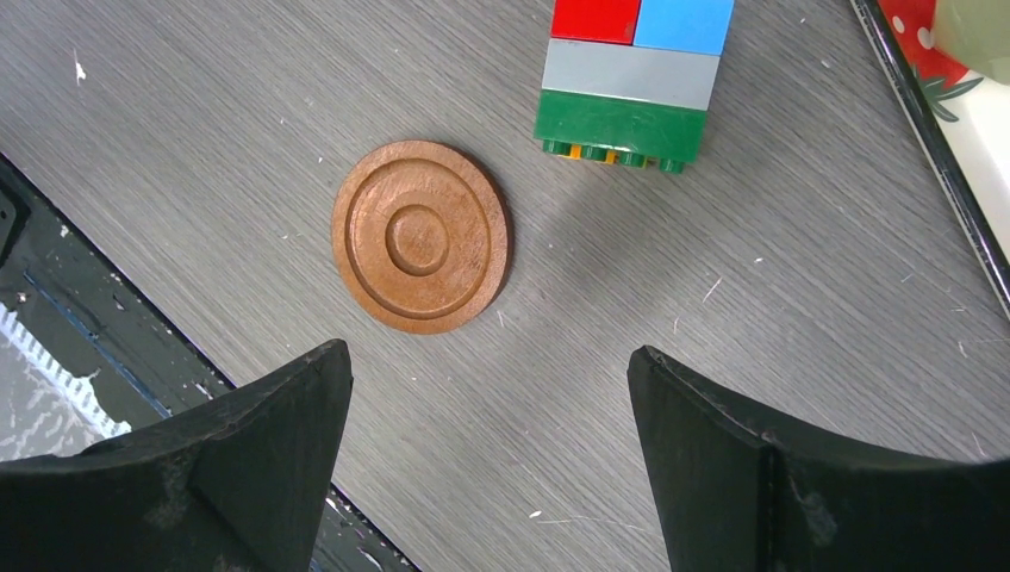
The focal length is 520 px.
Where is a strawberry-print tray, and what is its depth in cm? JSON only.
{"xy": [955, 104], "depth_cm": 21.3}
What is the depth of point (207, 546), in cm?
7.6
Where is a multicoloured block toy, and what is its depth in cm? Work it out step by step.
Position in the image: (636, 48)
Endpoints: (546, 62), (711, 88)
Size in pixels = √((711 - 546)² + (88 - 62)²) = 167 px
Physical size ≈ 6.2 cm
Distance = focal length × physical size / size in pixels = 520 × 6.2 / 167 = 19.3 cm
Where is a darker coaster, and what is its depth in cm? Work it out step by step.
Position in the image: (422, 243)
Endpoints: (421, 141), (421, 333)
Size in pixels = 333 - 141 = 192 px
Physical size ≈ 10.7 cm
Distance = focal length × physical size / size in pixels = 520 × 10.7 / 192 = 29.0 cm
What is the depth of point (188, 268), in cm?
35.6
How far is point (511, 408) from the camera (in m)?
0.306
